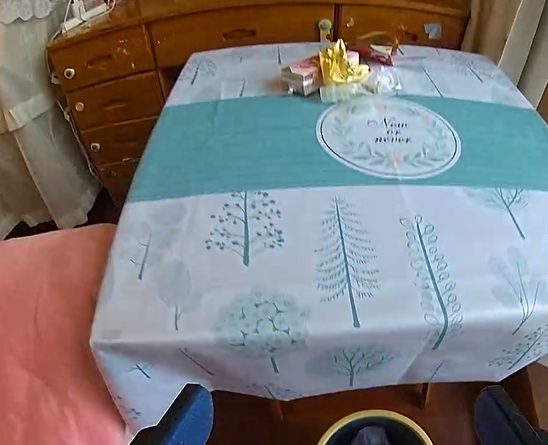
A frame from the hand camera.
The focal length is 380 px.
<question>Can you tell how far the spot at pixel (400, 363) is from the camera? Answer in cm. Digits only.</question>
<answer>37.8</answer>
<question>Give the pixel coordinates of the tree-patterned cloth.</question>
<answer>(358, 241)</answer>
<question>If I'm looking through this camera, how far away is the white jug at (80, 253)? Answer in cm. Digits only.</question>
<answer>white jug not visible</answer>
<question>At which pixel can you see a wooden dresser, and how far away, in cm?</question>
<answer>(218, 28), 92.4 centimetres</answer>
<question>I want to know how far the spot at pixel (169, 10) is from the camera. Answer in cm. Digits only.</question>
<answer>89.0</answer>
